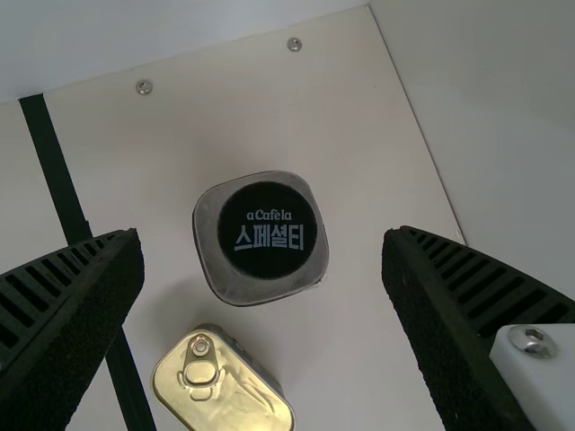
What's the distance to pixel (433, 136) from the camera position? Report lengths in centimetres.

About 31.9cm.

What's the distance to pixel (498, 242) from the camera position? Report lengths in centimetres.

About 28.8cm.

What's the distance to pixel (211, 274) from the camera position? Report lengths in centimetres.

About 17.5cm.

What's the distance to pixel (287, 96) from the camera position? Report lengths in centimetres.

About 31.8cm.

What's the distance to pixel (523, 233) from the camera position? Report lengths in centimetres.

About 26.0cm.

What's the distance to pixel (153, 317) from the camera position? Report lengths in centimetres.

About 28.1cm.

